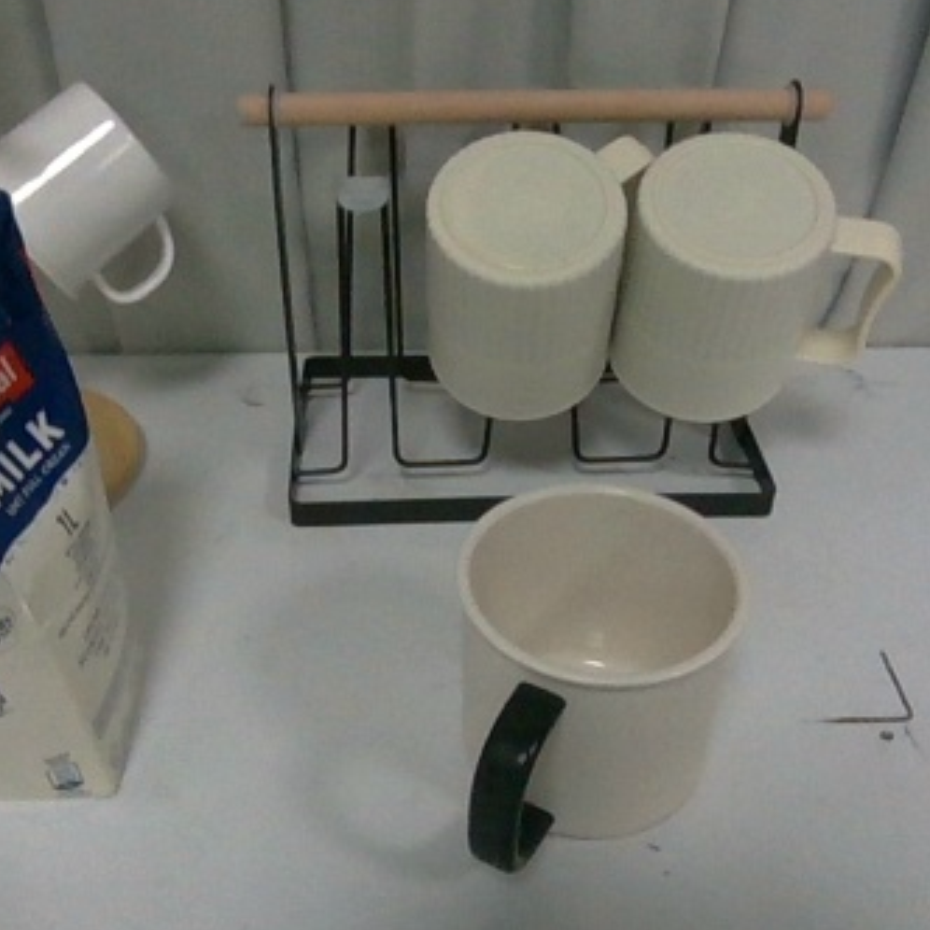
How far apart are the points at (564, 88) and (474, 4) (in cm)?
6.1
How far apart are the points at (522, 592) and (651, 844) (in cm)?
9.8
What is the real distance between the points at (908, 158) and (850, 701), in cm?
27.1
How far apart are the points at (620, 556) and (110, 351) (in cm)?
20.7
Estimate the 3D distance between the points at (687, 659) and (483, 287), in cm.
16.0
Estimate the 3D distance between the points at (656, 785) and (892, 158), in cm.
35.3
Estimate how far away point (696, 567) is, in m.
0.369
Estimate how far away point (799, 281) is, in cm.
41.3
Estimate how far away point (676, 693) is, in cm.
33.0
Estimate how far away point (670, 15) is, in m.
0.497
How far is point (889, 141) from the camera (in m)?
0.544
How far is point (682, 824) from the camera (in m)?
0.385
